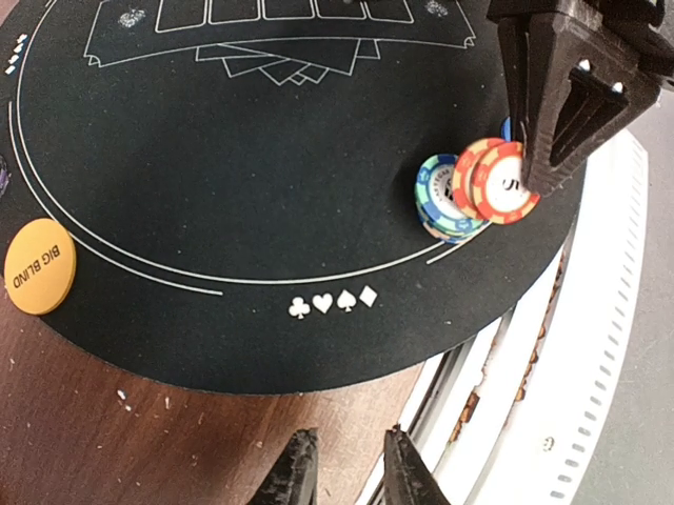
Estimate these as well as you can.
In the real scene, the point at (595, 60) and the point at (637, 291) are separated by 19.5cm, point to point.
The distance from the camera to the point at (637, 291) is 20.6cm.
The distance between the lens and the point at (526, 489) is 16.1cm.
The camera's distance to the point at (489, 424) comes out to 16.7cm.
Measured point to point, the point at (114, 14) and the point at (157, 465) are 27.9cm apart.
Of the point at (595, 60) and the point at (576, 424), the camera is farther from the point at (576, 424).
